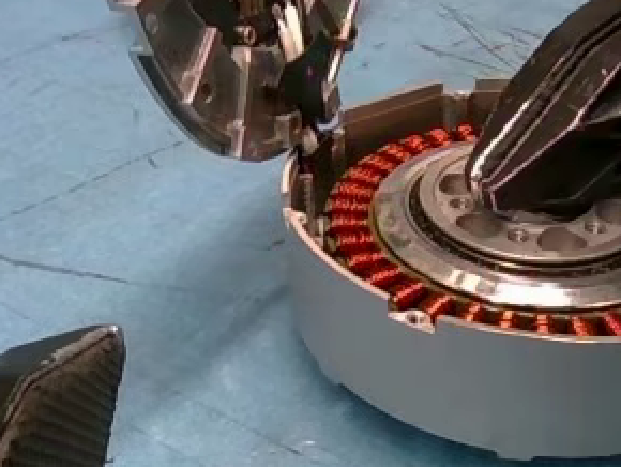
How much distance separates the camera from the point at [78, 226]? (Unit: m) 0.207
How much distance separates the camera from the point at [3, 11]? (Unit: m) 0.327
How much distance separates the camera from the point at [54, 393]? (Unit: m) 0.082
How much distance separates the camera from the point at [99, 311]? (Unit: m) 0.179
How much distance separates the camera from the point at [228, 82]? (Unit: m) 0.143
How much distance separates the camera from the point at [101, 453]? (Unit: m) 0.099
